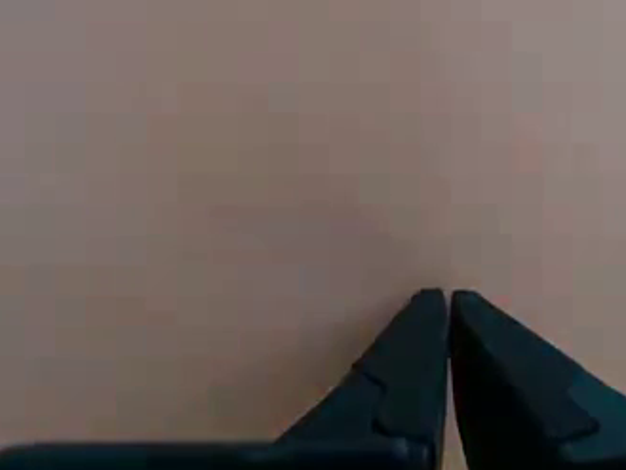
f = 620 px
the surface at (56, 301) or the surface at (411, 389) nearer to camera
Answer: surface at (411, 389)
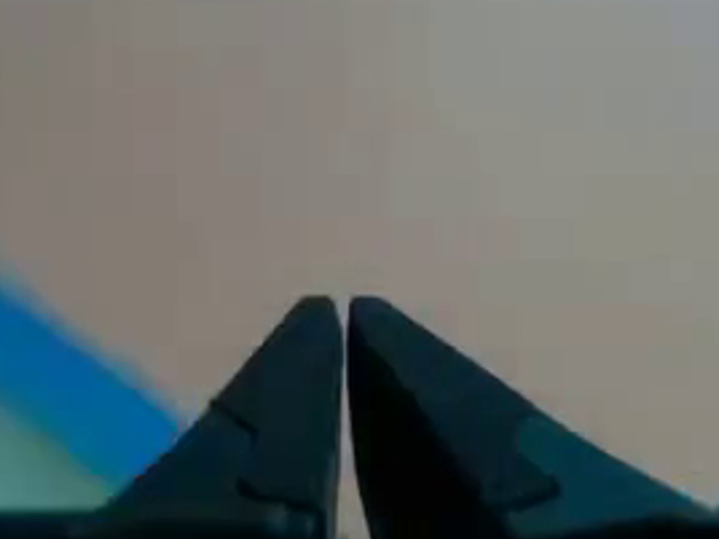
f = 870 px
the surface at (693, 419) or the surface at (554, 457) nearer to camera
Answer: surface at (554, 457)
